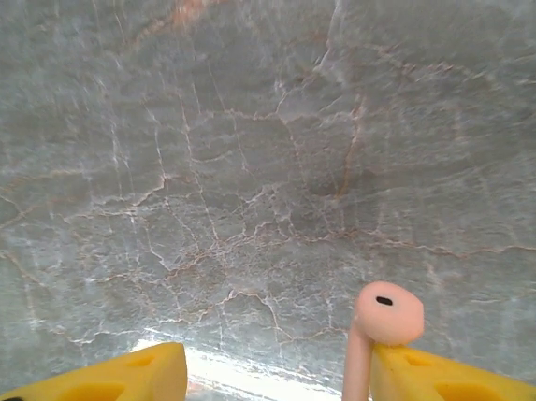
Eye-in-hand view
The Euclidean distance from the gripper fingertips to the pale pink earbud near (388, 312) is 30 millimetres.
